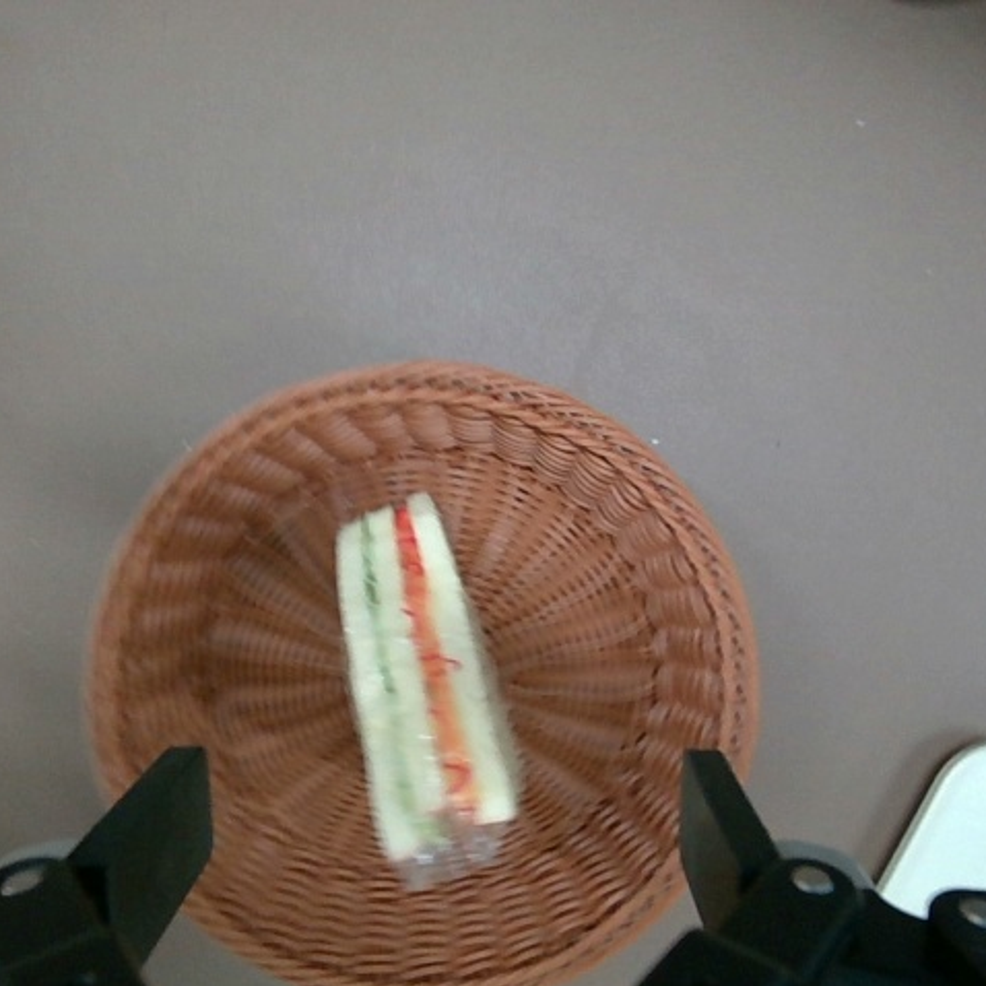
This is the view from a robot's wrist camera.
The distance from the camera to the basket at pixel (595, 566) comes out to 0.386 m.
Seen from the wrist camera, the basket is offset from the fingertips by 0.054 m to the right.
